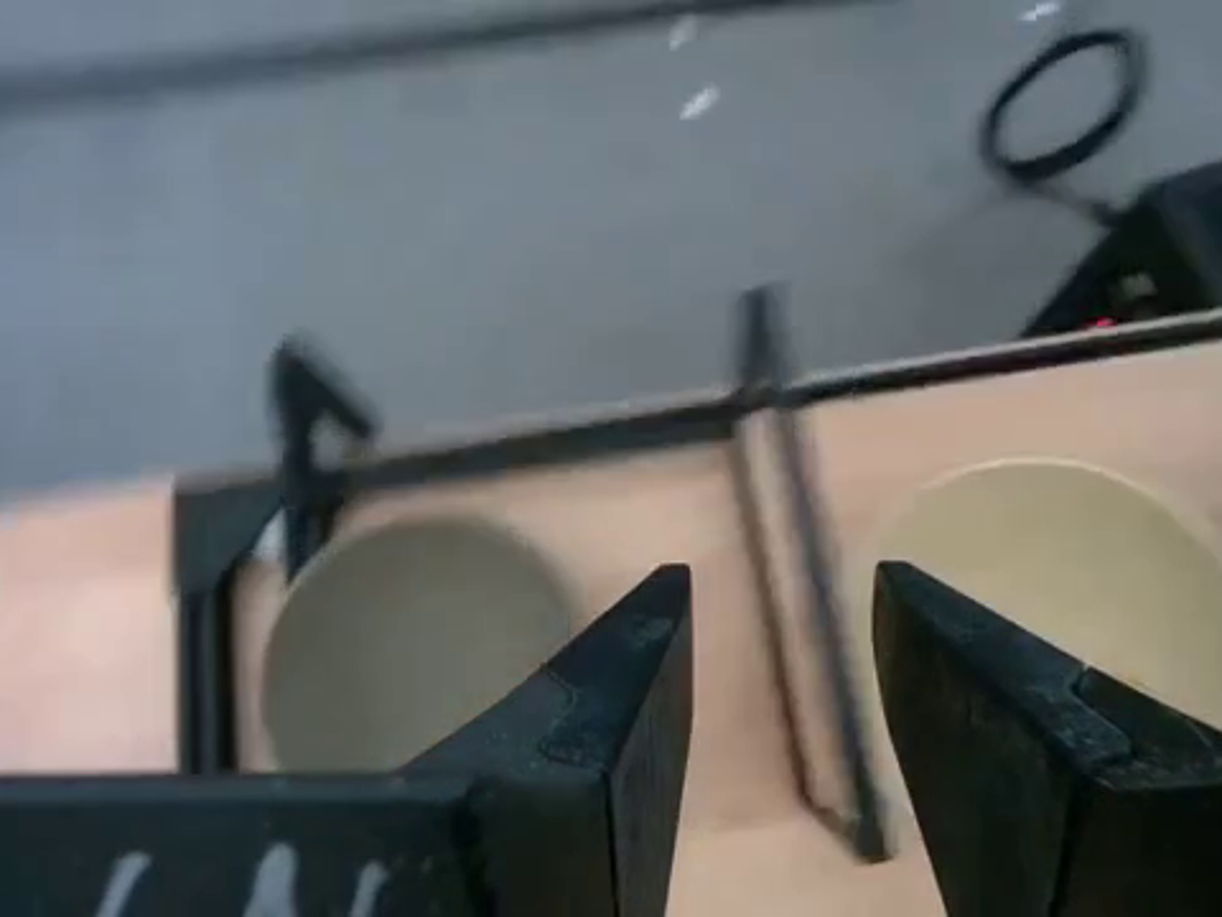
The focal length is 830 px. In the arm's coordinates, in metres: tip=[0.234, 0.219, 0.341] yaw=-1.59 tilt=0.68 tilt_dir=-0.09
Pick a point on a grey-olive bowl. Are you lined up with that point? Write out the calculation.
Grey-olive bowl: at (406, 648)
Where the gripper would land, going straight down: (703, 712)
Offset right in the image ≈ -0.141 m
Offset up in the image ≈ 0.027 m
Image right, in the arm's axes = (cos(yaw), sin(yaw)) = (cos(-1.59), sin(-1.59)) = (-0.019, -1.000)
Image up, in the arm's axes = (-sin(yaw), cos(yaw)) = (1.000, -0.019)
Move = offset right × image right + offset up × image up = -0.141 × (-0.019, -1.000) + 0.027 × (1.000, -0.019) = (0.030, 0.140) m
Target = tip + move = (0.234, 0.219) + (0.030, 0.140) = (0.264, 0.359) m
Distance to move = √(0.030² + 0.140²) = 0.143 m
Lined up (within 0.02 m)? 0.143 ≥ 0.02, so no
